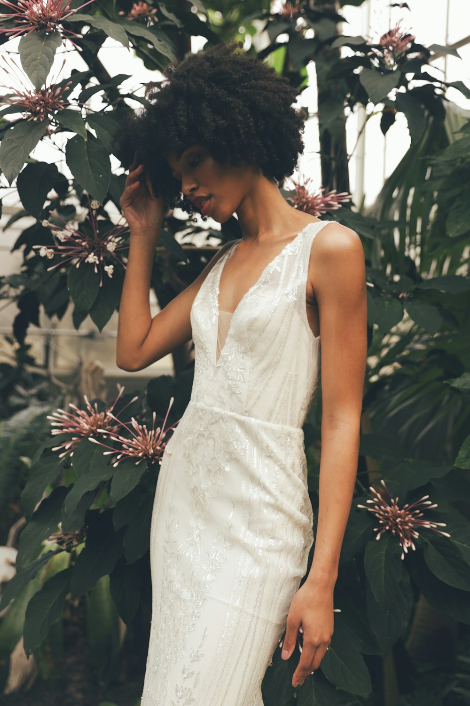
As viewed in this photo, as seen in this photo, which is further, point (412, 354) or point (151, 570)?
point (412, 354)

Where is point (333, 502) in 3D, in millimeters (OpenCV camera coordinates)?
(161, 244, 1081)

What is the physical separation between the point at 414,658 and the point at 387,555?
6.06 ft

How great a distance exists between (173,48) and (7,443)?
2.28m

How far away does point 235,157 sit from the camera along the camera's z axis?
4.12ft

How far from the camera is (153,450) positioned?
1.42 m

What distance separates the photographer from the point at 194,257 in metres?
2.07

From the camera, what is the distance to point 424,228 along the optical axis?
2299mm

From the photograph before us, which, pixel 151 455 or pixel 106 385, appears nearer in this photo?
pixel 151 455

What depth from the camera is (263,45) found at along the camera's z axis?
217 inches

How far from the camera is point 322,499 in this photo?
110cm

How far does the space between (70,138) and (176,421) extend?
662 mm

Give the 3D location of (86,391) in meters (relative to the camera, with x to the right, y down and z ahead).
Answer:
(-0.82, 0.21, 3.69)

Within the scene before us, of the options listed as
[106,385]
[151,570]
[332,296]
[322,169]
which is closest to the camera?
[332,296]

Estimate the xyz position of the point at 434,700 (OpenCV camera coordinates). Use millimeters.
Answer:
(543, 947, 1811)

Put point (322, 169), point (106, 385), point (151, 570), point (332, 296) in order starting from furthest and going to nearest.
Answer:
1. point (106, 385)
2. point (322, 169)
3. point (151, 570)
4. point (332, 296)

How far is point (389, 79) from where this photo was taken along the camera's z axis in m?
1.56

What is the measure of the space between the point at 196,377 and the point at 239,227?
2.16 ft

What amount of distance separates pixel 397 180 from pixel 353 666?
1738 millimetres

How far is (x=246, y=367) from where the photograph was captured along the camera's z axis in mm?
1198

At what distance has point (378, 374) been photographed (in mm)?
2479

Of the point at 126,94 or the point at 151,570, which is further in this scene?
the point at 126,94

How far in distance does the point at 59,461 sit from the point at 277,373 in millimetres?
619
